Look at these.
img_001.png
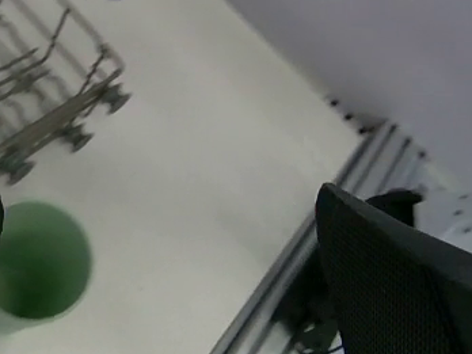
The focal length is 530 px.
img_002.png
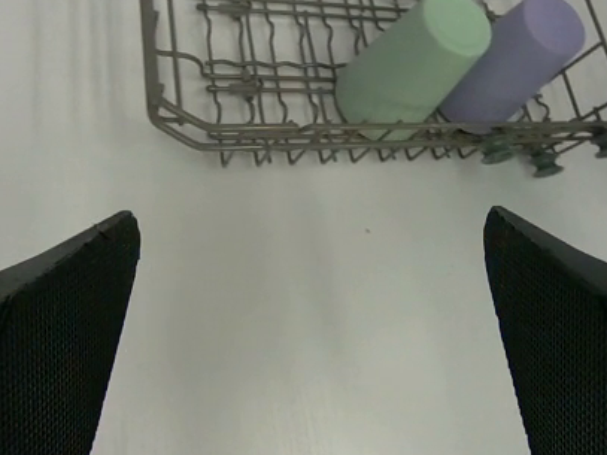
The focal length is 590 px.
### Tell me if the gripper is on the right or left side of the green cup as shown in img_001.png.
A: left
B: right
B

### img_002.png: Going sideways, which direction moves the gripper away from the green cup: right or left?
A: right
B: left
B

